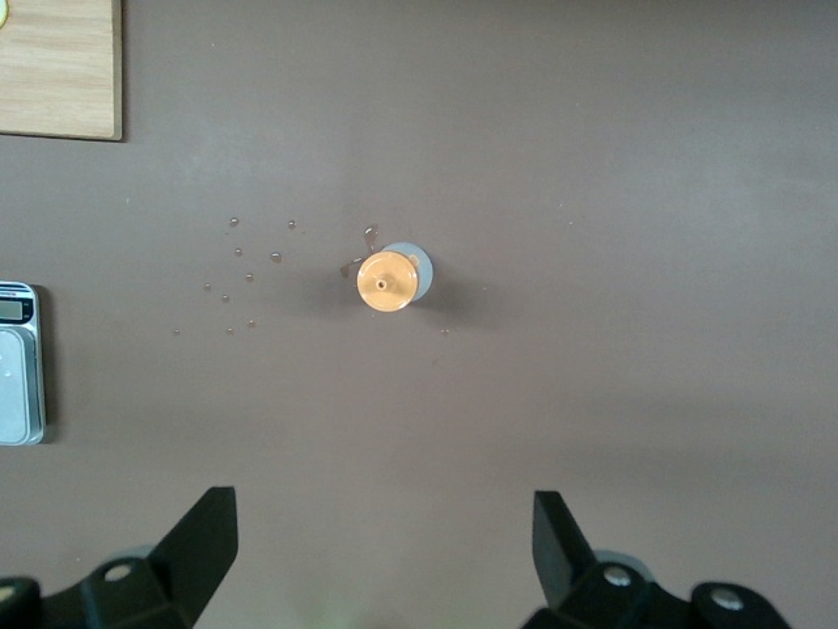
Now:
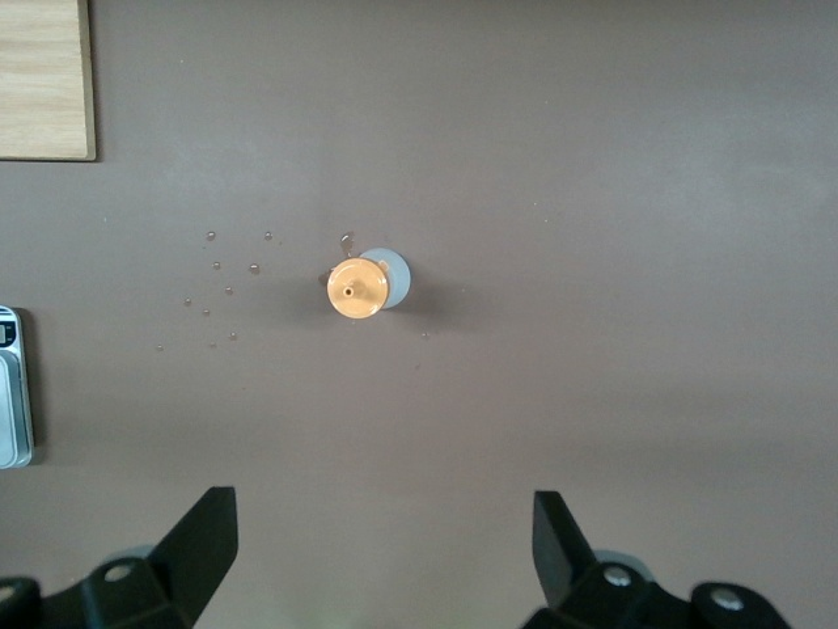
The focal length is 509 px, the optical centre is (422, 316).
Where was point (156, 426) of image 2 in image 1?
[169, 410]
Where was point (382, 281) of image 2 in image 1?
[413, 275]
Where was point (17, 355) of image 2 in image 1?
[33, 333]
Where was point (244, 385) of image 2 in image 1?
[260, 373]
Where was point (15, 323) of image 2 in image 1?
[32, 300]
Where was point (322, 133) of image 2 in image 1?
[352, 123]
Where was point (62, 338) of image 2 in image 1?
[78, 318]
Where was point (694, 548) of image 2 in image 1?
[700, 554]
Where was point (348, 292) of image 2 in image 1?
[381, 285]
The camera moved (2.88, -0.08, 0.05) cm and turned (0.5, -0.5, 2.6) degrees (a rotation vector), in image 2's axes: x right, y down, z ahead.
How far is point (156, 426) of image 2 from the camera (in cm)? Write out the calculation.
In image 1: (169, 410)
Lens distortion: small
With the camera's turn undone = (169, 410) rotated by (-0.5, 0.5, -2.6) degrees = (179, 425)
Shift in x = 179 - 156 = 23 px
Pixels from centre = 179 - 422 = -243 px
Depth = (focal length * move right - pixels from centre * move ahead) / shift = (509 * 2.88 - (-243) * 0.05) / 23 = (1465.92 - (-12.15)) / 23 = 1478.07 / 23 = 64.3 cm
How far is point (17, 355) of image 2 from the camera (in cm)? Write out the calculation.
In image 1: (33, 333)
Lens distortion: small
With the camera's turn undone = (33, 333) rotated by (-0.5, 0.5, -2.6) degrees = (41, 355)
Shift in x = 41 - 17 = 24 px
Pixels from centre = 41 - 422 = -381 px
Depth = (focal length * move right - pixels from centre * move ahead) / shift = (509 * 2.88 - (-381) * 0.05) / 24 = (1465.92 - (-19.05)) / 24 = 1484.97 / 24 = 61.9 cm
